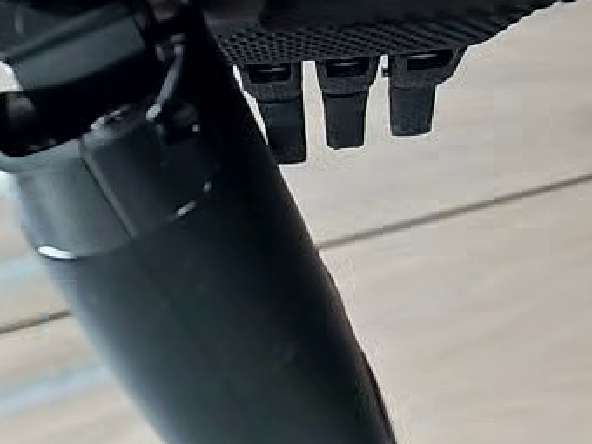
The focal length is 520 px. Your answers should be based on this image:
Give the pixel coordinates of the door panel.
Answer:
(498, 366)

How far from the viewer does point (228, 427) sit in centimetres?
6.8

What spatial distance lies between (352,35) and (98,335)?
1.99 inches

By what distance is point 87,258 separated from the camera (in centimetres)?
5.5

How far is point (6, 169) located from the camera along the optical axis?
0.05 metres

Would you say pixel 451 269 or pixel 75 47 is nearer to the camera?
pixel 75 47

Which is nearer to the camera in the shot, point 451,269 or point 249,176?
point 249,176

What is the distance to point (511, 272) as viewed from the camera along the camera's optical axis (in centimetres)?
50.6

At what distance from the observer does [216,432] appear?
6.8 centimetres

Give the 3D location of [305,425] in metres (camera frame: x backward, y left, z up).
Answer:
(-0.071, -0.001, -0.027)

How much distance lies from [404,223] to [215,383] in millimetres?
390

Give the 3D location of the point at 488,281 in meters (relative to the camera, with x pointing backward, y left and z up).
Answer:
(-0.492, -0.173, -0.052)

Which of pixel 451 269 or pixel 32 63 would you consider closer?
pixel 32 63

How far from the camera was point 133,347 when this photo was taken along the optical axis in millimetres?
61

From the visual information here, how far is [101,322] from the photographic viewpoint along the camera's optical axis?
0.199 ft

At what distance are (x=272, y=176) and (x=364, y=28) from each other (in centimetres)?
2.4

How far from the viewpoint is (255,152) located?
61 mm

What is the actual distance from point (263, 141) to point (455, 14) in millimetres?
29
